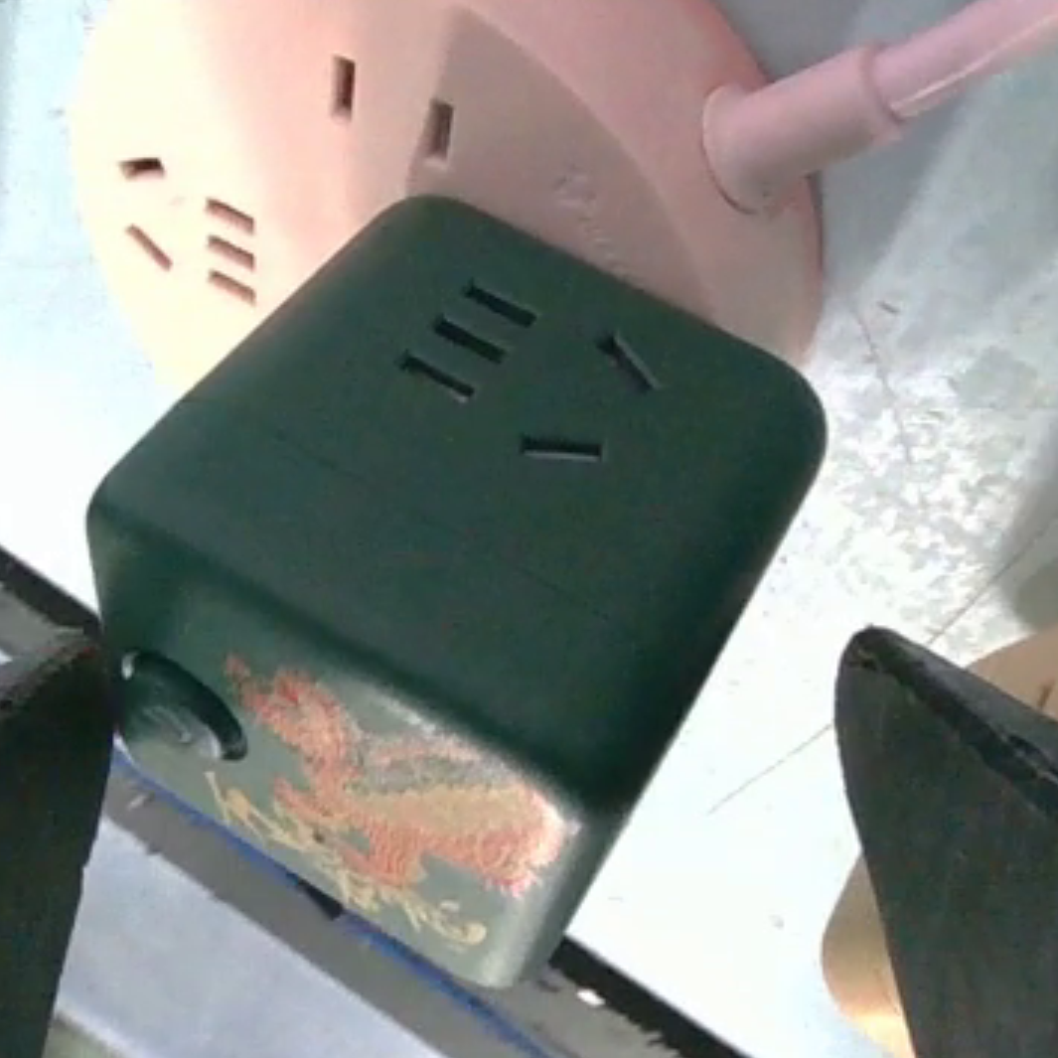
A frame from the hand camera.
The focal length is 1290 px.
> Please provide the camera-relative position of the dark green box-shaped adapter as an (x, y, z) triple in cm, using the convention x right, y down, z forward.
(-0.4, 0.2, 11.8)
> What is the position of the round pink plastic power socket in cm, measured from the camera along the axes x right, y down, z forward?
(-0.5, -5.0, 13.7)
